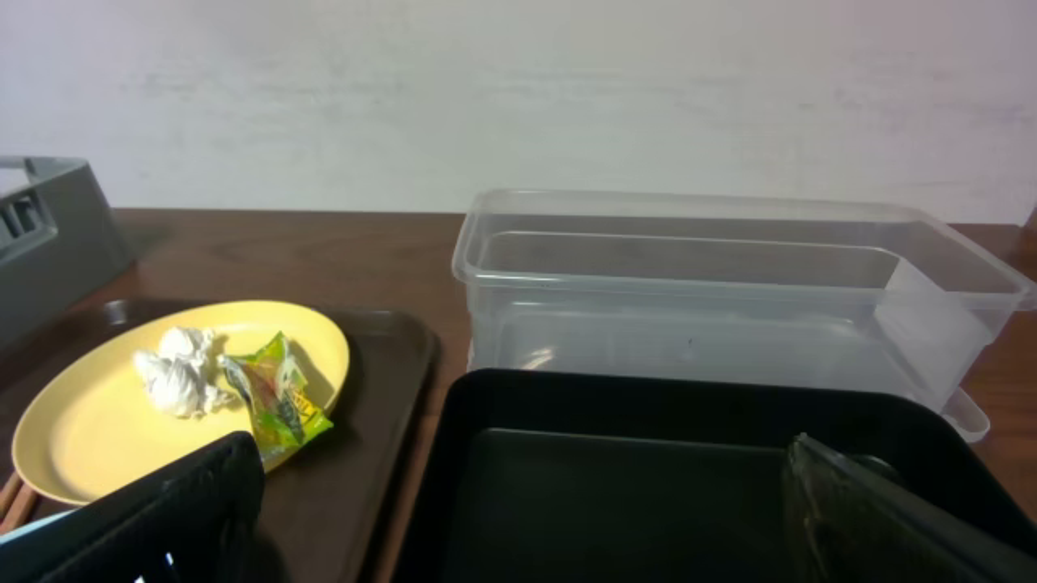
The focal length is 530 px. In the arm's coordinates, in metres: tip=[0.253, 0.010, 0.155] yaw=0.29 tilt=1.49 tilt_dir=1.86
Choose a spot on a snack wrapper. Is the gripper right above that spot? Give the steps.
Snack wrapper: pixel (264, 373)
Where the gripper would land: below the picture
Error right in the picture ≈ -0.171 m
Error up in the picture ≈ 0.208 m
Picture right, in the arm's axes = (cos(yaw), sin(yaw)) = (cos(0.29), sin(0.29)) = (0.958, 0.286)
Picture up, in the arm's axes = (-sin(yaw), cos(yaw)) = (-0.286, 0.958)
Move = error right * picture right + error up * picture up = -0.171 * (0.958, 0.286) + 0.208 * (-0.286, 0.958) = (-0.223, 0.150) m
Goal = tip + move = (0.253, 0.010) + (-0.223, 0.150) = (0.030, 0.160) m
Distance to move = sqrt((-0.223)^2 + 0.150^2) = 0.269 m
Lined up (within 0.02 m)? 0.269 >= 0.02, so no
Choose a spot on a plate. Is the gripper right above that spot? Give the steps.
Plate: pixel (94, 438)
Where the gripper would land: below the picture
Error right in the picture ≈ -0.259 m
Error up in the picture ≈ 0.162 m
Picture right, in the arm's axes = (cos(yaw), sin(yaw)) = (cos(0.29), sin(0.29)) = (0.958, 0.286)
Picture up, in the arm's axes = (-sin(yaw), cos(yaw)) = (-0.286, 0.958)
Move = error right * picture right + error up * picture up = -0.259 * (0.958, 0.286) + 0.162 * (-0.286, 0.958) = (-0.294, 0.081) m
Goal = tip + move = (0.253, 0.010) + (-0.294, 0.081) = (-0.041, 0.091) m
Distance to move = sqrt((-0.294)^2 + 0.081^2) = 0.305 m
Lined up (within 0.02 m)? 0.305 >= 0.02, so no
